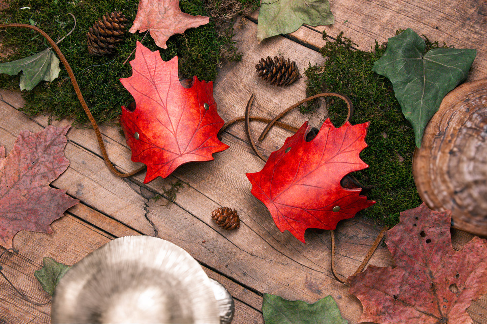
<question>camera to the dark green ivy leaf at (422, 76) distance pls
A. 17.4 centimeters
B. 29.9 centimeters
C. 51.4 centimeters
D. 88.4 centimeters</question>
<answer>B.</answer>
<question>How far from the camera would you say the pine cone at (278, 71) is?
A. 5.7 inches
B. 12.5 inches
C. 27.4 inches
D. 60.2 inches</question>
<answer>B.</answer>
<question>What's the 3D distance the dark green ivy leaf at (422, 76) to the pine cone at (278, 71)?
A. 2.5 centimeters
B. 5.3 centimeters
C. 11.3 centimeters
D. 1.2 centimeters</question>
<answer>C.</answer>
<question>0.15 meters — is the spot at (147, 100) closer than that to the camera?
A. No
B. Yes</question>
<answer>A.</answer>
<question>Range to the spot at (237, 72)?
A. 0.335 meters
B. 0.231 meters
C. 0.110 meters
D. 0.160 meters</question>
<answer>A.</answer>
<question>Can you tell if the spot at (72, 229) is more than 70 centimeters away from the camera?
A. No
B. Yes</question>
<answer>A.</answer>
